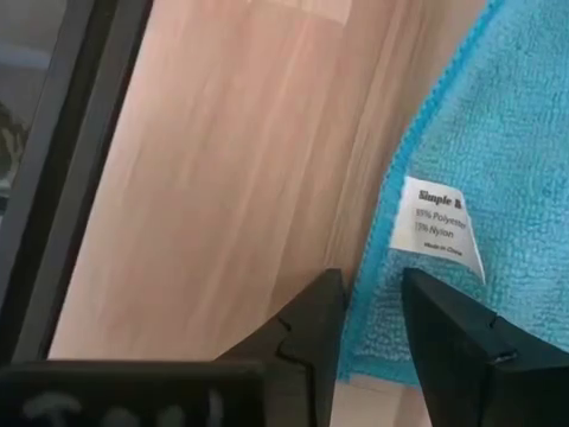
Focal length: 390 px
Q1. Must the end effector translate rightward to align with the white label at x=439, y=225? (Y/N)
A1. Y

